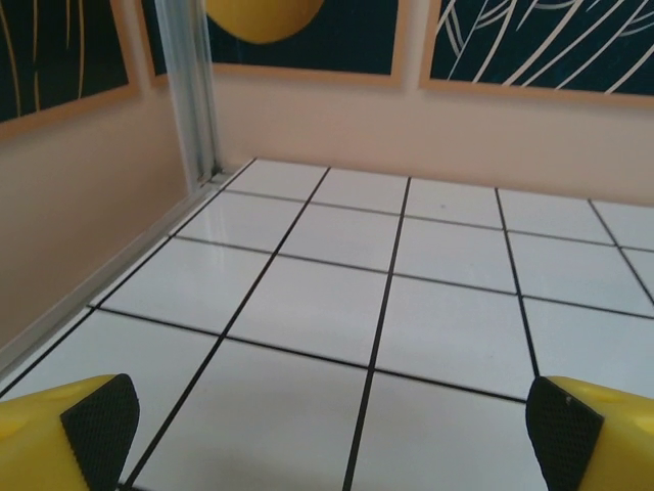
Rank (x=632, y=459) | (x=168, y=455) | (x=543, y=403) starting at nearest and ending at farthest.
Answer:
(x=632, y=459), (x=543, y=403), (x=168, y=455)

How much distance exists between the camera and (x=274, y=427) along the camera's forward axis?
0.706ft

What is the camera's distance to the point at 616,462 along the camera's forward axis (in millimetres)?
66

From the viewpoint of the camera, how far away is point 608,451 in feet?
0.222

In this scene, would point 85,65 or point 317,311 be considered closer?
point 317,311

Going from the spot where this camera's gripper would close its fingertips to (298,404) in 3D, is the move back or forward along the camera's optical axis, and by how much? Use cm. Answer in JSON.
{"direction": "forward", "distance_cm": 13.3}

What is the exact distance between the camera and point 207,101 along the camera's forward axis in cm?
49.8

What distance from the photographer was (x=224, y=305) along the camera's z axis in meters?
0.294

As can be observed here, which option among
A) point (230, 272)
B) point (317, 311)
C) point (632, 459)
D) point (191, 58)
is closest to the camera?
point (632, 459)

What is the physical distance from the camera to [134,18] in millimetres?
394

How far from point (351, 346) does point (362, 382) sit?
29 mm

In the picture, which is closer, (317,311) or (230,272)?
(317,311)

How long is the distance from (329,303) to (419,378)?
86 mm

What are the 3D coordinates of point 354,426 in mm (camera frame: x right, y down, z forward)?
(16, 96, 217)

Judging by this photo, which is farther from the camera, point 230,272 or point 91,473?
point 230,272

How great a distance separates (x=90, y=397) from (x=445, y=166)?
46.2 centimetres

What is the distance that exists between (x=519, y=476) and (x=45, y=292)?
0.364 meters

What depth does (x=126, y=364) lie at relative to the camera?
24.7 cm

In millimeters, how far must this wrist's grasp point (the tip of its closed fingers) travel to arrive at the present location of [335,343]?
175

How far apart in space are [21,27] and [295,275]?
0.271 meters

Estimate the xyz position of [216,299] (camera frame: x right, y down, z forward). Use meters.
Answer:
(-0.081, 0.038, 0.299)

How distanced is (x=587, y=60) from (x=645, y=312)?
250mm

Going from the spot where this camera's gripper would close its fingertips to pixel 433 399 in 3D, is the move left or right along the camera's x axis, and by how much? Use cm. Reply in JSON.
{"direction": "right", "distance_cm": 6.1}

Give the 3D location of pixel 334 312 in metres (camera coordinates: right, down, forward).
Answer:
(0.007, 0.046, 0.291)

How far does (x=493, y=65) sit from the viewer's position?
16.31 inches

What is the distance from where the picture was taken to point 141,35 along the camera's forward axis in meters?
0.407

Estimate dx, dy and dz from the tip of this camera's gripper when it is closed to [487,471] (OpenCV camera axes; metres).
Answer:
(0.079, 0.076, 0.104)
